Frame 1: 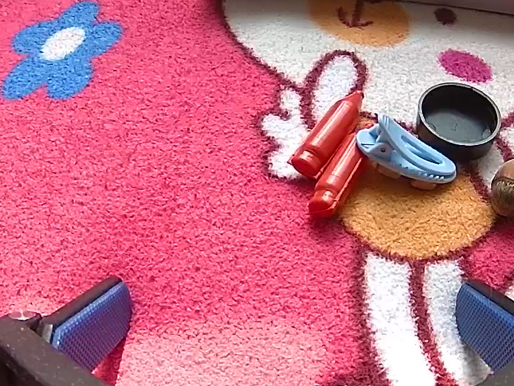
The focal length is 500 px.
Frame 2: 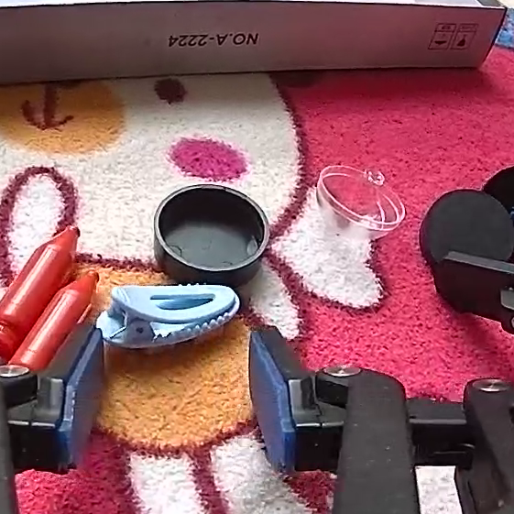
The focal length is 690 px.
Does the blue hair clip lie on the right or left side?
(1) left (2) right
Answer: 1
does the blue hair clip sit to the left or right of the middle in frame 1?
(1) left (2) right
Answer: 2
